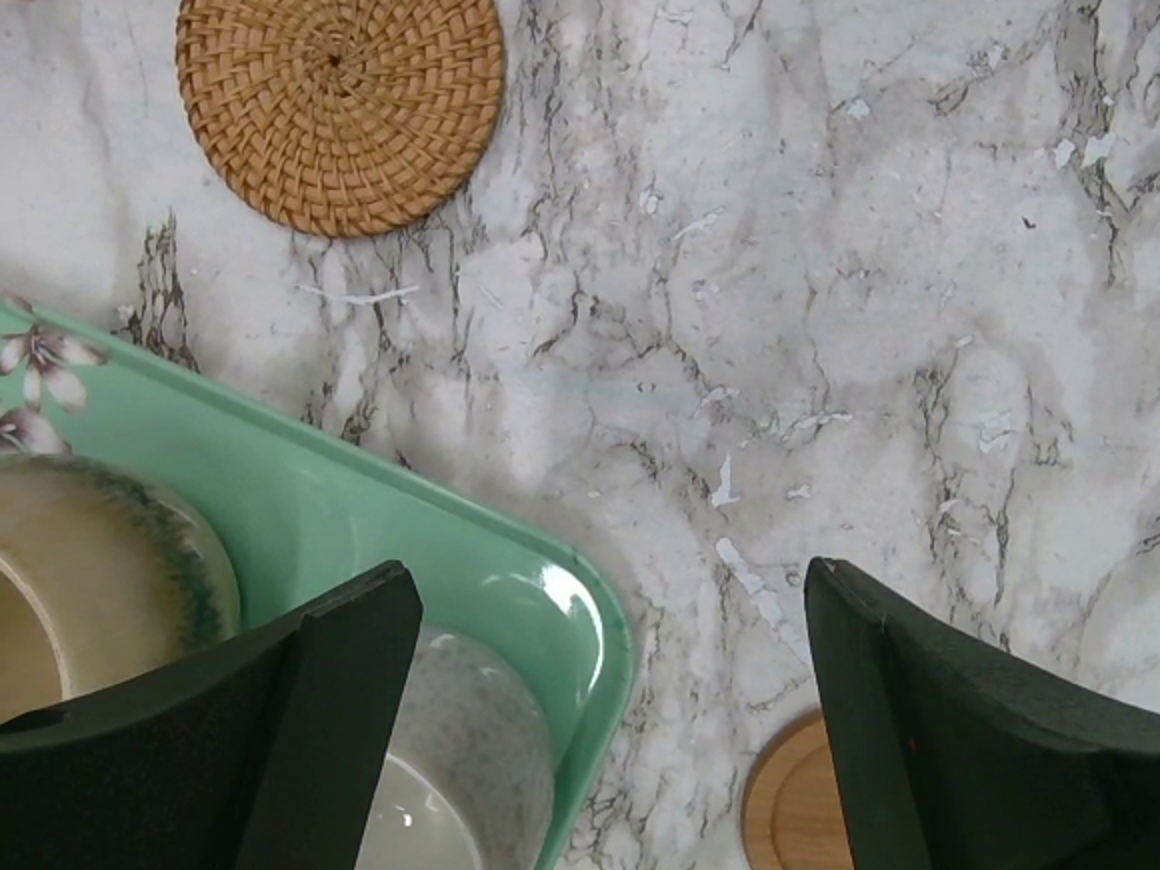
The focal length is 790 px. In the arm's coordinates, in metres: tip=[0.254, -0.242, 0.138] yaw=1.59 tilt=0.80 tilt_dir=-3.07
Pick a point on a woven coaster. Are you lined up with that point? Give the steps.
Woven coaster: pixel (345, 105)
Where the gripper would land, going straight down: (646, 508)
Error right in the picture ≈ -0.096 m
Error up in the picture ≈ 0.134 m
Picture right, in the arm's axes = (cos(yaw), sin(yaw)) = (cos(1.59), sin(1.59)) = (-0.019, 1.000)
Picture up, in the arm's axes = (-sin(yaw), cos(yaw)) = (-1.000, -0.019)
Move = error right · picture right + error up · picture up = -0.096 · (-0.019, 1.000) + 0.134 · (-1.000, -0.019) = (-0.132, -0.099) m
New position = tip + move = (0.254, -0.242) + (-0.132, -0.099) = (0.122, -0.341) m
Length of the move = √((-0.132)² + (-0.099)²) = 0.165 m
Lined up (within 0.02 m)? 0.165 ≥ 0.02, so no
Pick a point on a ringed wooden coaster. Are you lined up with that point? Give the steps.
Ringed wooden coaster: pixel (793, 819)
Where the gripper would land, going straight down: (646, 508)
Error right in the picture ≈ 0.051 m
Error up in the picture ≈ -0.111 m
Picture right, in the arm's axes = (cos(yaw), sin(yaw)) = (cos(1.59), sin(1.59)) = (-0.019, 1.000)
Picture up, in the arm's axes = (-sin(yaw), cos(yaw)) = (-1.000, -0.019)
Move = error right · picture right + error up · picture up = 0.051 · (-0.019, 1.000) + (-0.111) · (-1.000, -0.019) = (0.110, 0.053) m
New position = tip + move = (0.254, -0.242) + (0.110, 0.053) = (0.364, -0.189) m
Length of the move = √(0.110² + 0.053²) = 0.122 m
Lined up (within 0.02 m)? 0.122 ≥ 0.02, so no
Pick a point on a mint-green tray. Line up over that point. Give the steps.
Mint-green tray: pixel (305, 509)
Where the gripper would land, going straight down: (646, 508)
Error right in the picture ≈ -0.119 m
Error up in the picture ≈ 0.001 m
Picture right, in the arm's axes = (cos(yaw), sin(yaw)) = (cos(1.59), sin(1.59)) = (-0.019, 1.000)
Picture up, in the arm's axes = (-sin(yaw), cos(yaw)) = (-1.000, -0.019)
Move = error right · picture right + error up · picture up = -0.119 · (-0.019, 1.000) + 0.001 · (-1.000, -0.019) = (0.001, -0.119) m
New position = tip + move = (0.254, -0.242) + (0.001, -0.119) = (0.255, -0.361) m
Length of the move = √(0.001² + (-0.119)²) = 0.119 m
Lined up before the move (within 0.02 m)? 0.119 ≥ 0.02, so no
